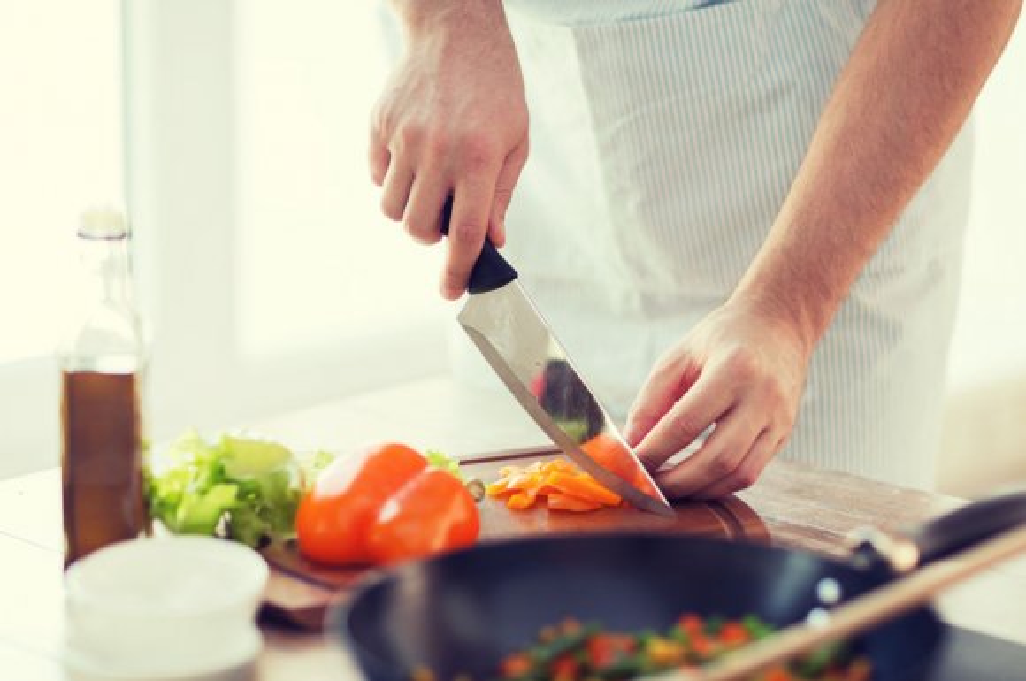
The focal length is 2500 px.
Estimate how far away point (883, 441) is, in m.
1.999
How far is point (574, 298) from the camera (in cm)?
203.6
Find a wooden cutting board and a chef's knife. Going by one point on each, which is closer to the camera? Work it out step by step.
Wooden cutting board: pixel (336, 584), depth ≈ 147.1 cm
Chef's knife: pixel (549, 381), depth ≈ 163.0 cm
Depths: 147.1 < 163.0
Answer: wooden cutting board
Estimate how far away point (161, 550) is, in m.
1.376
